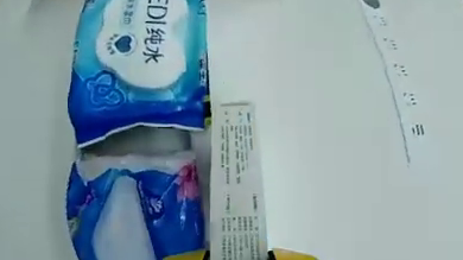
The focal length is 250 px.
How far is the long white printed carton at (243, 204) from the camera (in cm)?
12.5
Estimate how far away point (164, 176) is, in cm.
15.5
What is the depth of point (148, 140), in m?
0.200
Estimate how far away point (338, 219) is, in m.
0.216
